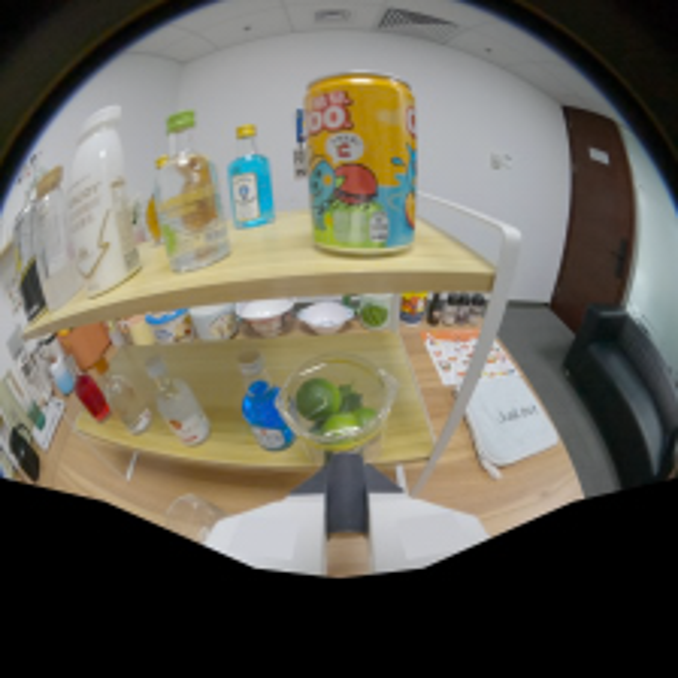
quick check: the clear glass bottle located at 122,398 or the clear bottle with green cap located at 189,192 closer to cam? the clear bottle with green cap
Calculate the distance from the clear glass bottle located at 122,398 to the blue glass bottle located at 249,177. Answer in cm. 24.4 centimetres
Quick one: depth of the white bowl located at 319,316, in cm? 64.3 centimetres
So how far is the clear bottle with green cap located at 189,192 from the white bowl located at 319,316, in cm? 54.3 centimetres
